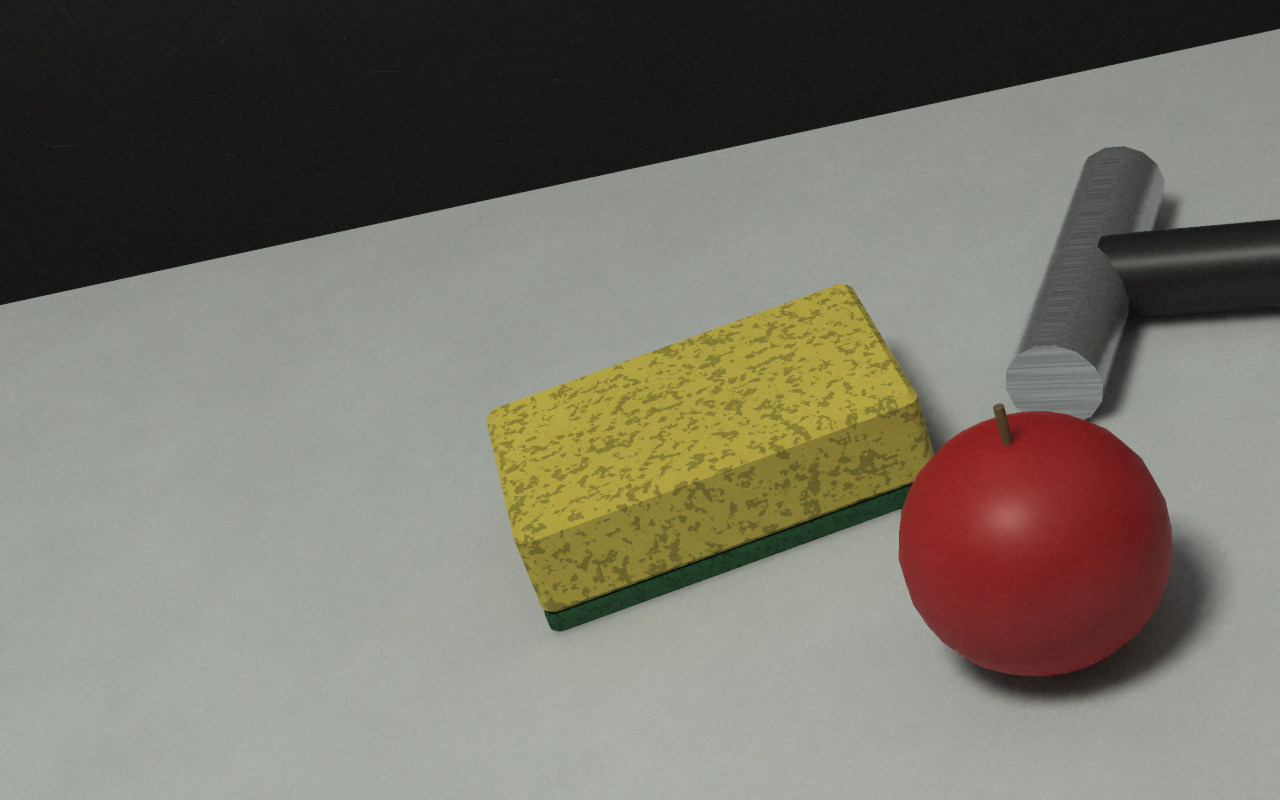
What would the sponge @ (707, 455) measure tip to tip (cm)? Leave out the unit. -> 11.3
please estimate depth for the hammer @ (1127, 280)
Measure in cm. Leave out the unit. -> 61.8
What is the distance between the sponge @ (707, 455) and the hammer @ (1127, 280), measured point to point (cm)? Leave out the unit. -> 13.5
